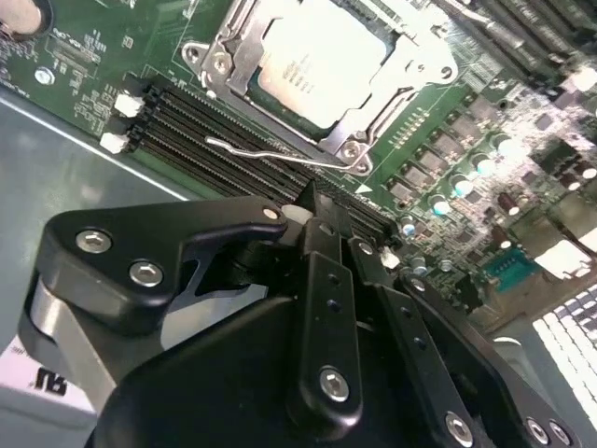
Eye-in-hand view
depth reading for pixel column 402, row 329 (cm) = 8.8
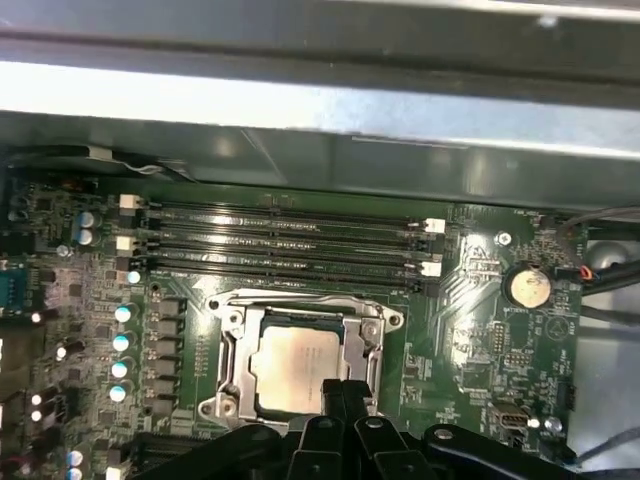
depth reading for the coin battery @ column 527, row 286 (cm) = 20.1
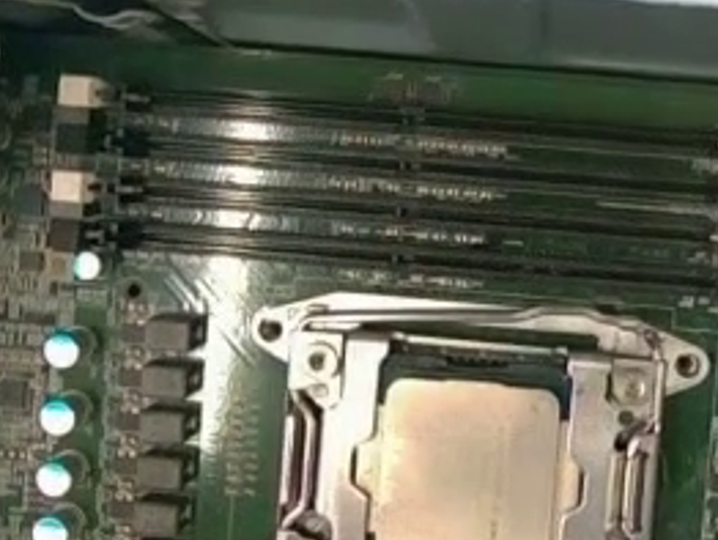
depth reading for the cpu @ column 461, row 475 (cm) = 24.3
